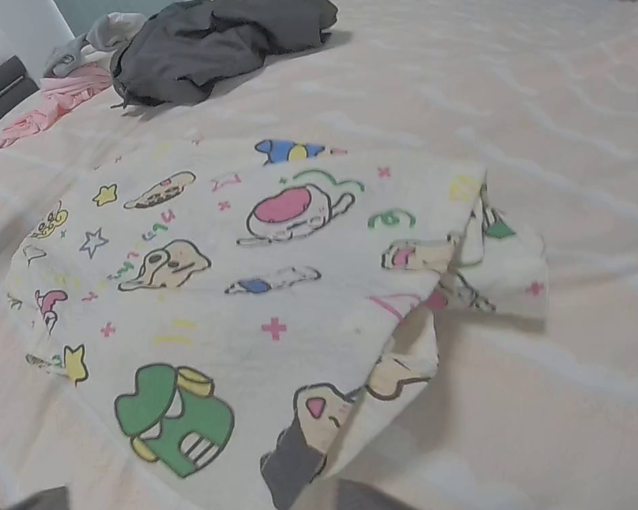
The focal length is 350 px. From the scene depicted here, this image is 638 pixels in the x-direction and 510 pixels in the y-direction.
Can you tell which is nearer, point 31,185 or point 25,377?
point 25,377

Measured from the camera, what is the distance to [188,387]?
4.75 inches

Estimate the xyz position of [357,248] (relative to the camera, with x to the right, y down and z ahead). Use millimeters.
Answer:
(18, -3, 173)

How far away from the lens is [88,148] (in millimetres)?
407

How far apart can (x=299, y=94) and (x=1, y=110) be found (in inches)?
96.18

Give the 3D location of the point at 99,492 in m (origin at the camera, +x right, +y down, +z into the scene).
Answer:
(-0.104, 0.121, 0.126)

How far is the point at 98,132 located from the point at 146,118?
0.090 metres

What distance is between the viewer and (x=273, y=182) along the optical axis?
199 mm

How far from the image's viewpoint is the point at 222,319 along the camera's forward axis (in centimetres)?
13.0

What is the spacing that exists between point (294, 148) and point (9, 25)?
9.012ft

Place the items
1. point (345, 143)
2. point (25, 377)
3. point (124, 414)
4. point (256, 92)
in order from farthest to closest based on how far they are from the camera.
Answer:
1. point (256, 92)
2. point (345, 143)
3. point (25, 377)
4. point (124, 414)

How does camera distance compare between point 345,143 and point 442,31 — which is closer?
point 345,143

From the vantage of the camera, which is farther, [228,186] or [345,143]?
[345,143]

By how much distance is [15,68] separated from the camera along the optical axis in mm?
1633

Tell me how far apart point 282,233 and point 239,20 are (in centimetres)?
40.7

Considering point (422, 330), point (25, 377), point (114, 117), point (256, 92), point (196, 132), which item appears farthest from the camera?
point (114, 117)

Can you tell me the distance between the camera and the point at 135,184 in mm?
238

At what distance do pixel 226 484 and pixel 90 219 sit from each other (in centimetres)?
20.8

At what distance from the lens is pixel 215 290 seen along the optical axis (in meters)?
0.150

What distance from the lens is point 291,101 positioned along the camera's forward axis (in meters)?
0.379

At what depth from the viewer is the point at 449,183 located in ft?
0.633

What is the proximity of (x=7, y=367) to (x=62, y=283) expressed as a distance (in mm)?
98

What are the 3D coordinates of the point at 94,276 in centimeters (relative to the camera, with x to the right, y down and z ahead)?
(-13.3, 1.0, 18.0)
